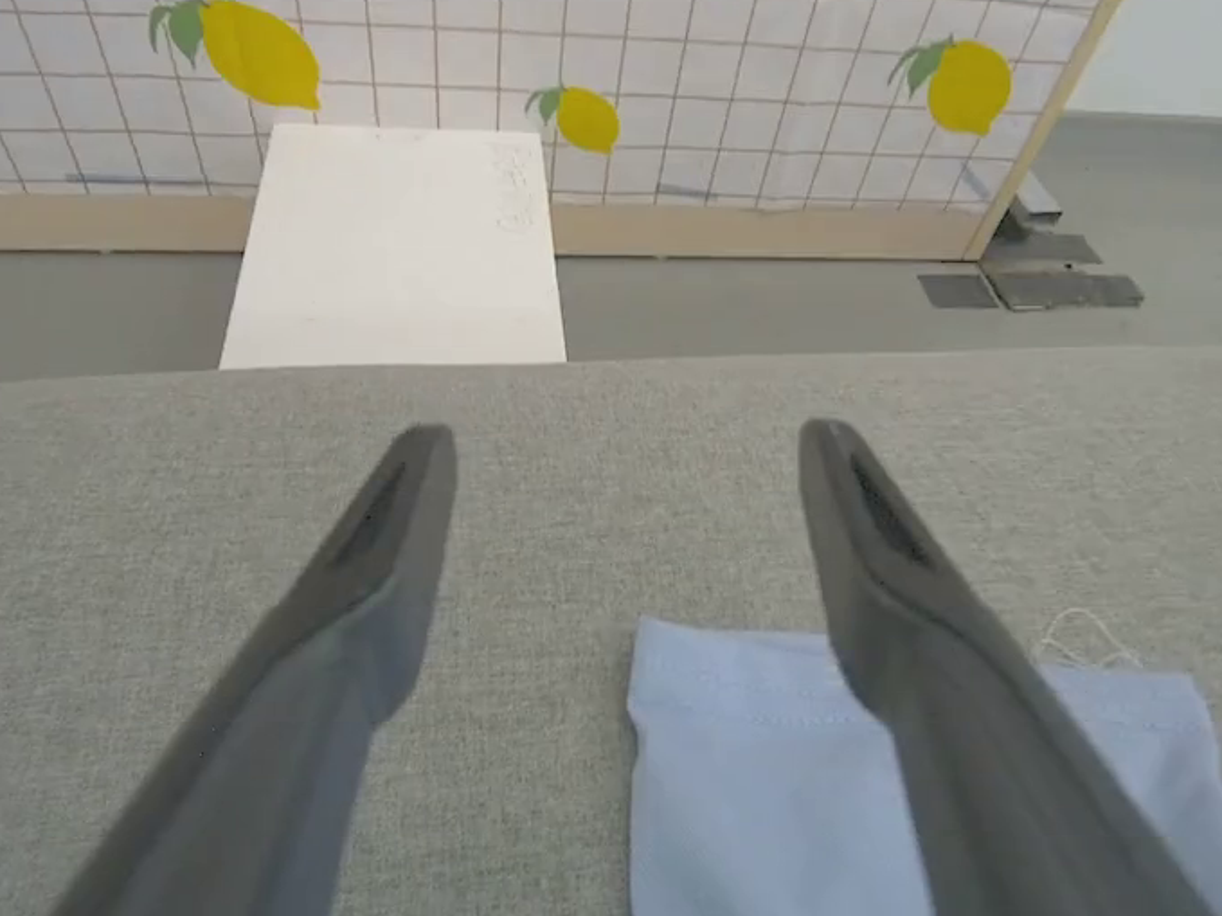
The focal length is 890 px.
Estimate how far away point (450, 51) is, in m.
0.648
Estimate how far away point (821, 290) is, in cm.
81.1
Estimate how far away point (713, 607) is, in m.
0.226
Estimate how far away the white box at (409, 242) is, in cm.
60.2
